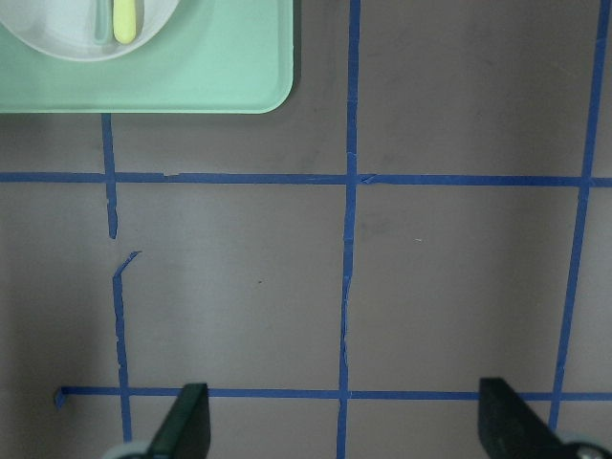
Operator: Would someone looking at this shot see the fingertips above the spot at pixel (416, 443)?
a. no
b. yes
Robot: b
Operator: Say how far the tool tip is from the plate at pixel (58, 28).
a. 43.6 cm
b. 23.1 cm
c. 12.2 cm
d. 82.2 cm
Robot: a
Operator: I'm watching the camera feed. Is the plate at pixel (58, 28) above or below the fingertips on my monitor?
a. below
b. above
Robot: b
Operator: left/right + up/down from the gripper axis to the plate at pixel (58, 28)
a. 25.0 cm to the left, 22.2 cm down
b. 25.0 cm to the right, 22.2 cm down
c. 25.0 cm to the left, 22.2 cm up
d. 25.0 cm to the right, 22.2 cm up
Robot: c
